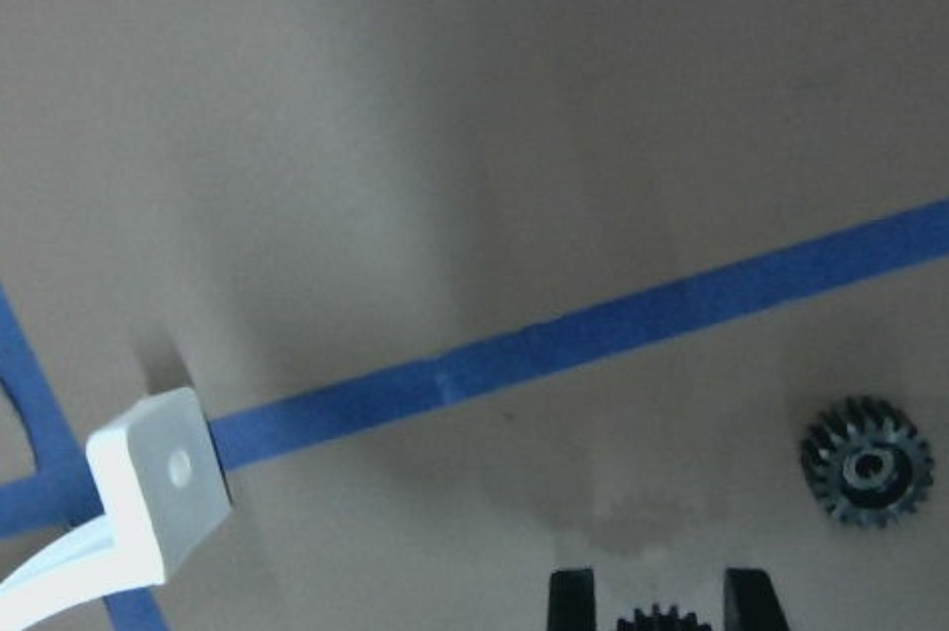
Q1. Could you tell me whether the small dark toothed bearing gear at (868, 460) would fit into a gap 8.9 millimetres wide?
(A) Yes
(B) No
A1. (B) No

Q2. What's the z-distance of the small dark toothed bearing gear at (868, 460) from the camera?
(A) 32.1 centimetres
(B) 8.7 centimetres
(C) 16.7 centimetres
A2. (C) 16.7 centimetres

